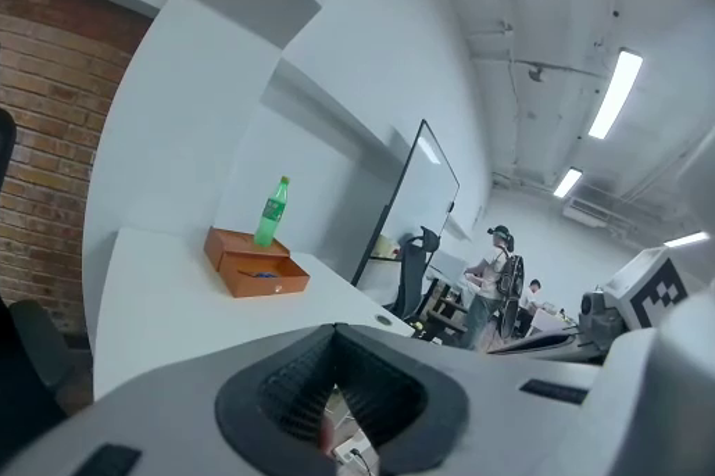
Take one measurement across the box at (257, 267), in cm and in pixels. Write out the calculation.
Real size ≈ 28.9 cm
Edges: (210, 259), (309, 276)
Size in pixels = √((309 − 210)² + (276 − 259)²) = 100 px
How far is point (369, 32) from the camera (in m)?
0.792
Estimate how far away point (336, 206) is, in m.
1.286
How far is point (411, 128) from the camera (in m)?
1.272
